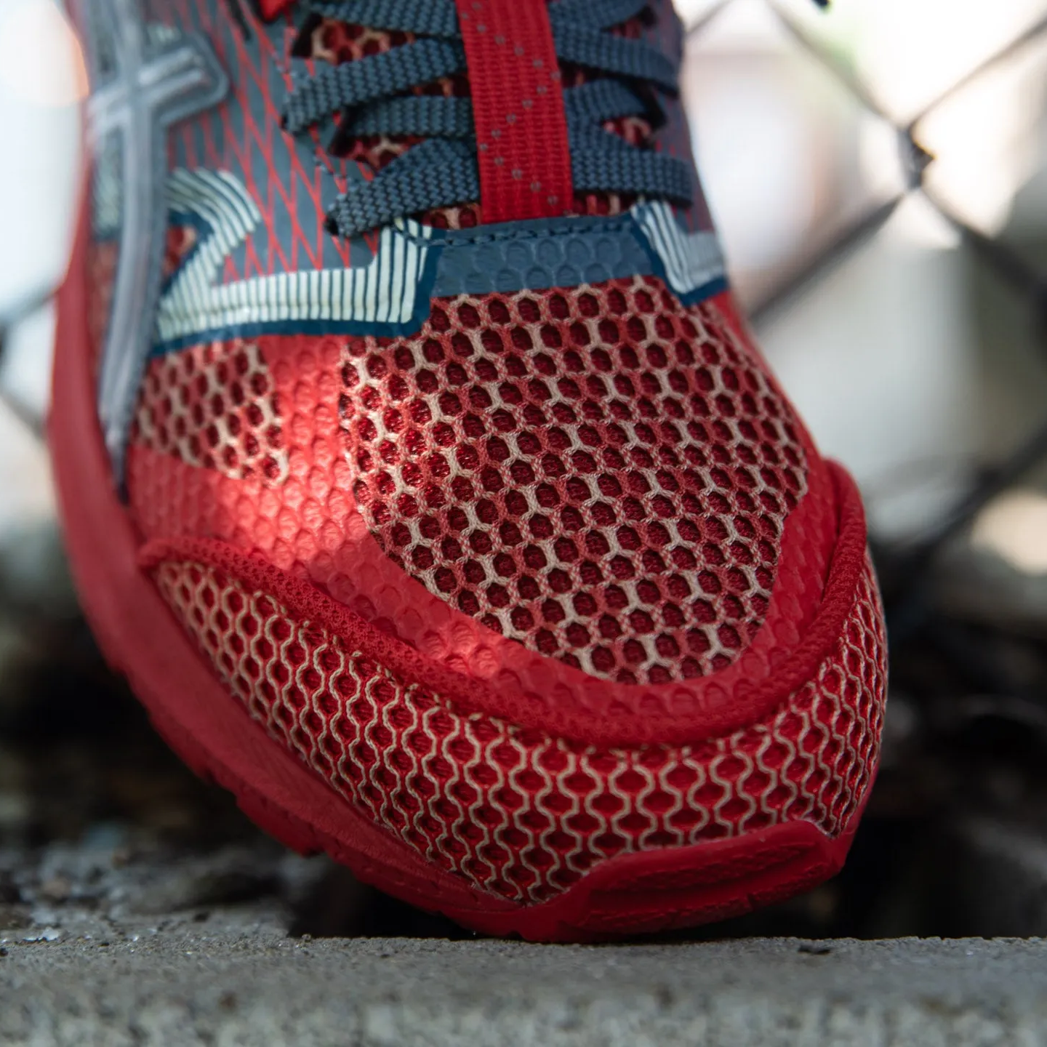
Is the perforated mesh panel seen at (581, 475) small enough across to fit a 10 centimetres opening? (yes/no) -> Yes
